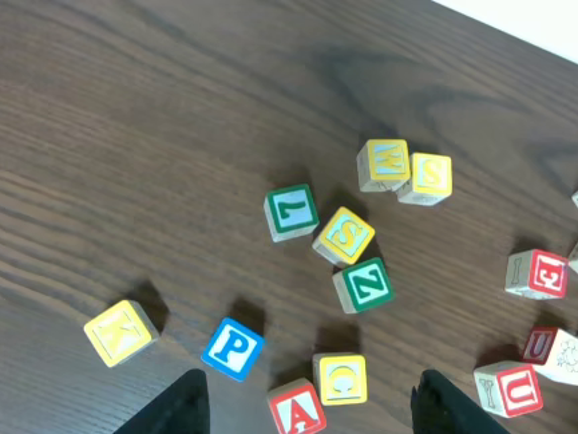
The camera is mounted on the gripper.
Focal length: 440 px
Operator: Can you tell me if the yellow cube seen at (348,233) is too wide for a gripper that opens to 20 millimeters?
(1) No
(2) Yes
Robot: 2
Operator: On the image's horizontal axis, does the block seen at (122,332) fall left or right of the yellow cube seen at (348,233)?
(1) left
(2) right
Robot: 1
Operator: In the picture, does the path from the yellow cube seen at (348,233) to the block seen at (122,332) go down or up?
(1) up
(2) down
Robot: 2
